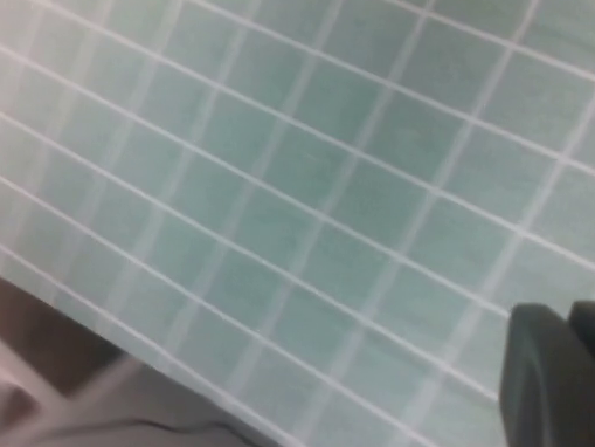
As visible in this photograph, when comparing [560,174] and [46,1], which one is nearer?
[560,174]

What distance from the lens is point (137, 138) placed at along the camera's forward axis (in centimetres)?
43.8

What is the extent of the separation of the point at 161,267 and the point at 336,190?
0.12 meters

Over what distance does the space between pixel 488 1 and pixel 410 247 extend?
13.2 centimetres

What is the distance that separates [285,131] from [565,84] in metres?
0.15

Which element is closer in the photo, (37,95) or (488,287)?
(488,287)

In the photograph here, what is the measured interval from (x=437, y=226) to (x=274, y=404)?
0.14 m

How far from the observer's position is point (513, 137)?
0.36 metres

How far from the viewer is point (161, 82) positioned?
17.05 inches

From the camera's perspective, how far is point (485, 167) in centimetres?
36.6

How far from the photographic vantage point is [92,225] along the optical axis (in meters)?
0.45

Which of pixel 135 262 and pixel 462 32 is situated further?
pixel 135 262

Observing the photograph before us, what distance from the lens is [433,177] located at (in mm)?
375

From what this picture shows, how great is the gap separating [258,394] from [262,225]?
9.8 cm

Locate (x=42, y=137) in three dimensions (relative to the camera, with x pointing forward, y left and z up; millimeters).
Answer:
(463, 167, 56)

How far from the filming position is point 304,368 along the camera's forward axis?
398 mm

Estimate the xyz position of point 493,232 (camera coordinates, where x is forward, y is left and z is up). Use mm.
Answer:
(364, -100, -4)

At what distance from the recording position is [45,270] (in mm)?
462

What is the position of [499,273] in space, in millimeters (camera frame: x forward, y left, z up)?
(361, -103, -25)

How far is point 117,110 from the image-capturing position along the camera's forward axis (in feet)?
1.46

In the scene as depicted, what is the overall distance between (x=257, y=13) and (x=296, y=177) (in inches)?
3.89
